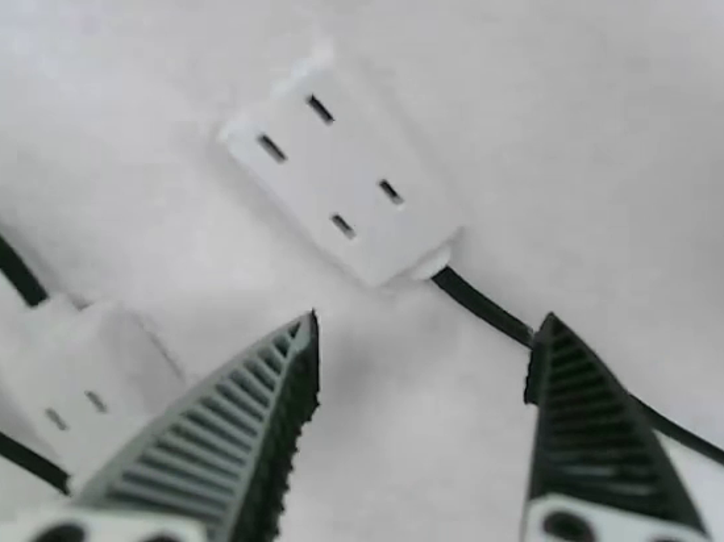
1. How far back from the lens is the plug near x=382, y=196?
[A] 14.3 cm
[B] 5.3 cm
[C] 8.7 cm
A
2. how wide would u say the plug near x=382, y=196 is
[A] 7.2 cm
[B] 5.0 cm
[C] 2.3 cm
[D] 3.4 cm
D
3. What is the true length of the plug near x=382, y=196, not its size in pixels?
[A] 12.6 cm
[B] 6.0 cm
B
